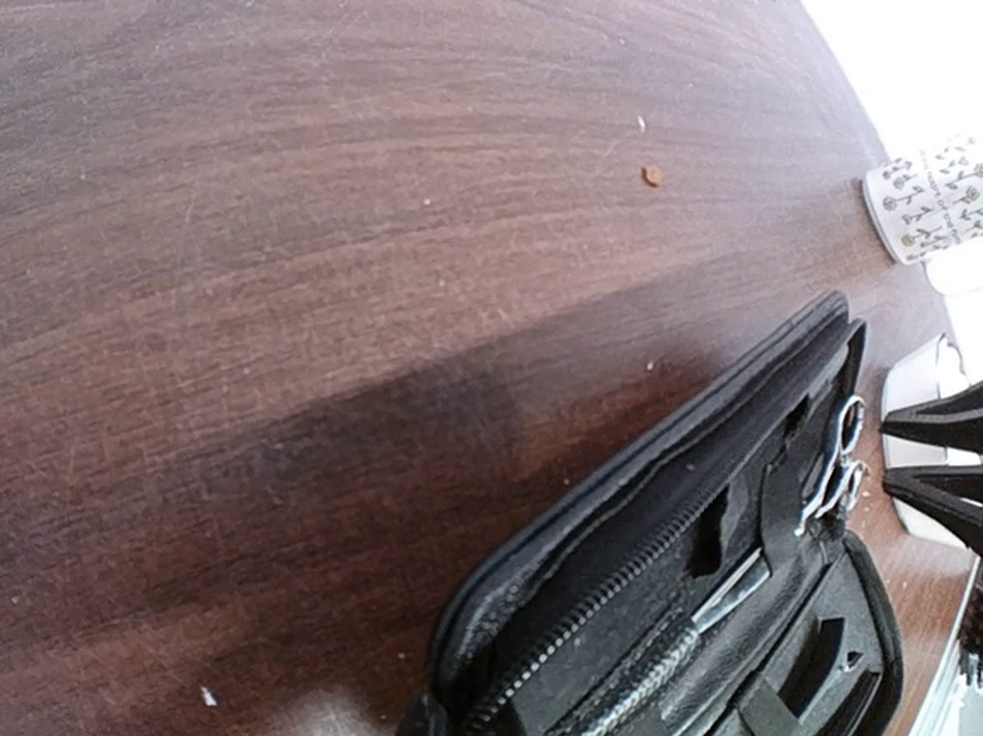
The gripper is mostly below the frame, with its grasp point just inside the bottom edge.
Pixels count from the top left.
Which way should the end effector shift to line up with the black case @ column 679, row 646, left or right?
Right.
How much farther forward along the tool axis is the black case than the fingertips?
3.9 cm.
